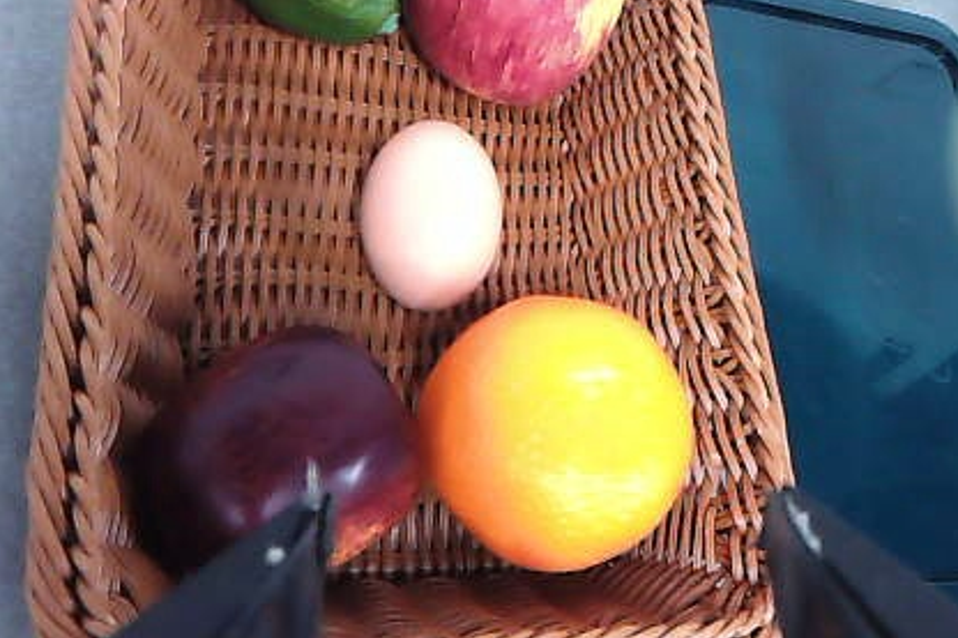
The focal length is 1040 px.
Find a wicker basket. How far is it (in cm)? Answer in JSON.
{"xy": [219, 132], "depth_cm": 33.2}
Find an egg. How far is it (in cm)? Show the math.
Location: (429, 192)
Opposite edges: (430, 120), (430, 309)
Apparent size = 309 − 120 = 189 px
True size ≈ 5.9 cm
Distance from the camera = focal length × true size ÷ apparent size = 1040 × 5.9 ÷ 189 = 32.5 cm
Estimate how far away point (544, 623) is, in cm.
26.5
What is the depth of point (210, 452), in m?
0.240
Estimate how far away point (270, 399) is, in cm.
24.6
